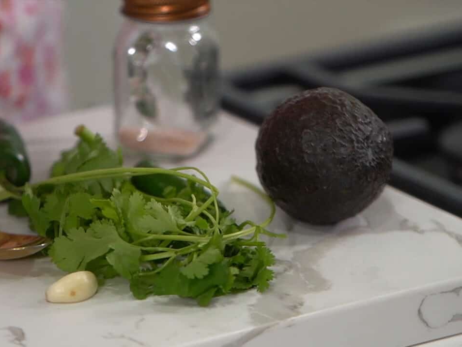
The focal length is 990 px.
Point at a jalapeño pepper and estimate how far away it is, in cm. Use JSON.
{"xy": [162, 183], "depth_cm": 55.9}
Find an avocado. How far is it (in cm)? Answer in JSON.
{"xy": [323, 156], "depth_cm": 52.6}
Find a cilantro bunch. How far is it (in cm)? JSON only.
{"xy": [142, 227], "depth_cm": 50.0}
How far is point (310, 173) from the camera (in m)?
0.53
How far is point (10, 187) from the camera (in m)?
0.60
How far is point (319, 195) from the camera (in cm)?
53.4
